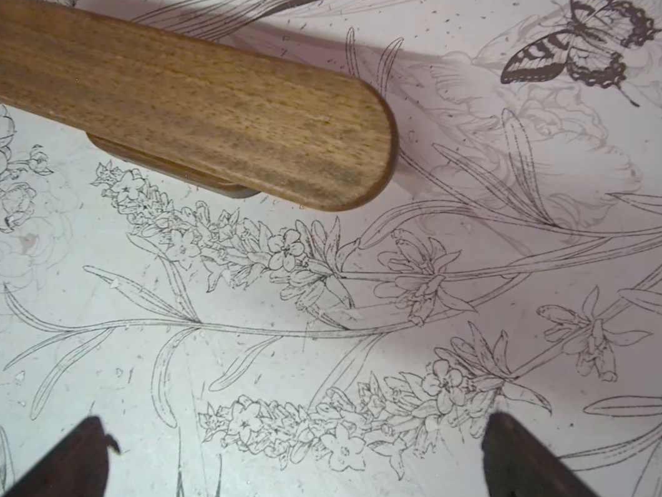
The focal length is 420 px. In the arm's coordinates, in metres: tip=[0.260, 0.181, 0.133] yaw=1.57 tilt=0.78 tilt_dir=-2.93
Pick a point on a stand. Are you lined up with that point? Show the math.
Stand: at (148, 94)
Where the gripper would land if it went straight down: (346, 384)
Gap right in the picture ≈ -0.072 m
Gap up in the picture ≈ 0.112 m
Picture right, in the arm's axes = (cos(yaw), sin(yaw)) = (cos(1.57), sin(1.57)) = (0.001, 1.000)
Picture up, in the arm's axes = (-sin(yaw), cos(yaw)) = (-1.000, 0.001)
Move = gap right × picture right + gap up × picture up = -0.072 × (0.001, 1.000) + 0.112 × (-1.000, 0.001) = (-0.112, -0.072) m
New position = tip + move = (0.260, 0.181) + (-0.112, -0.072) = (0.148, 0.109) m
Distance to move = √((-0.112)² + (-0.072)²) = 0.133 m
Lined up (within 0.02 m)? 0.133 ≥ 0.02, so no
